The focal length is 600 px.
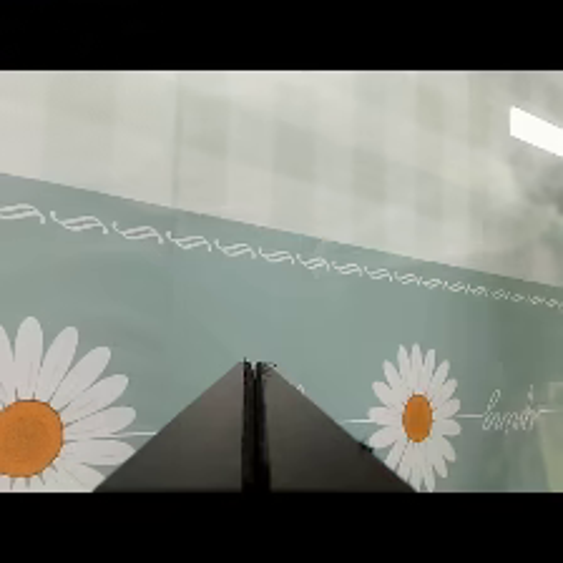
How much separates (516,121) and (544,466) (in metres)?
0.36

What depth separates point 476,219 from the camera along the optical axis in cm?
57.4

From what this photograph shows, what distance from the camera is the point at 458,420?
21.06 inches

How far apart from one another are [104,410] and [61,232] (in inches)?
3.93

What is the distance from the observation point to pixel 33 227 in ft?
1.03

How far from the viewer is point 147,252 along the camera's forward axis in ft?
1.16

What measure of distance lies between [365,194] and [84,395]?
27.0 cm

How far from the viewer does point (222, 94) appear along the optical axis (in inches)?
15.57

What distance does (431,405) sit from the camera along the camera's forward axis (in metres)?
0.51

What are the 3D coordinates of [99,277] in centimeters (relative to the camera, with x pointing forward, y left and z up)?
(33.5, 9.0, 0.7)

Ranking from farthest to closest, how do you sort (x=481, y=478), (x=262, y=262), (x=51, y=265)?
1. (x=481, y=478)
2. (x=262, y=262)
3. (x=51, y=265)

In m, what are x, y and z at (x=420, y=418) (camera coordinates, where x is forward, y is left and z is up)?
(0.503, -0.132, -0.106)

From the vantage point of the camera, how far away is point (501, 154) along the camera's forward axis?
61.1 centimetres

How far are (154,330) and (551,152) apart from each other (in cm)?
53.5

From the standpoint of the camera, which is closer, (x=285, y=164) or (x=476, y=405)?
(x=285, y=164)

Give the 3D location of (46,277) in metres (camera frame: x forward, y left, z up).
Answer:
(0.317, 0.113, 0.007)

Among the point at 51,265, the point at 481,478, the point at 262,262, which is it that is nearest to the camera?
the point at 51,265

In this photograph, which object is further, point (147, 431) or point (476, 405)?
point (476, 405)

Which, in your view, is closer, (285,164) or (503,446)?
(285,164)

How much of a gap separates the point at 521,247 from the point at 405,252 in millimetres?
189

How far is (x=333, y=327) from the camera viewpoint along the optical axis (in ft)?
1.47

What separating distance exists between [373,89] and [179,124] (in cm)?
19.5

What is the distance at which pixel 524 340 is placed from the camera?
2.021ft
